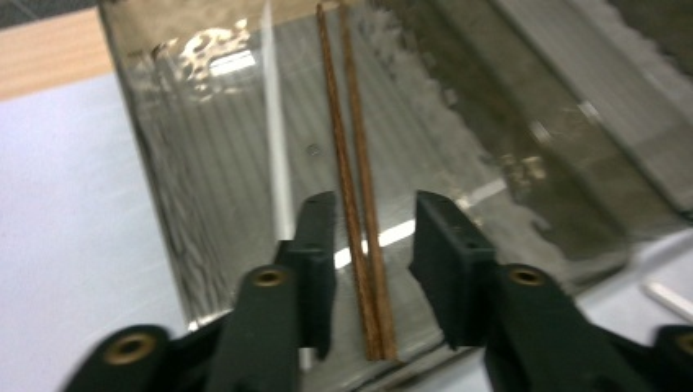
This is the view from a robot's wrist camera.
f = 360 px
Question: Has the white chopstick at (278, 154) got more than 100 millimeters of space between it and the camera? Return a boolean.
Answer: true

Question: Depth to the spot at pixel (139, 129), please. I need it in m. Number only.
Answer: 0.138

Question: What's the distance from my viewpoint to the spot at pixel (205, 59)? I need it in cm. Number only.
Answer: 25.0

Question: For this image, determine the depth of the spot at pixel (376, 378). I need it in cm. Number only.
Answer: 17.4

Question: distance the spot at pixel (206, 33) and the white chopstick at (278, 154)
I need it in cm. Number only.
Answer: 11.9

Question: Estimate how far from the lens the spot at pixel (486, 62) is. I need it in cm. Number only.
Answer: 19.2

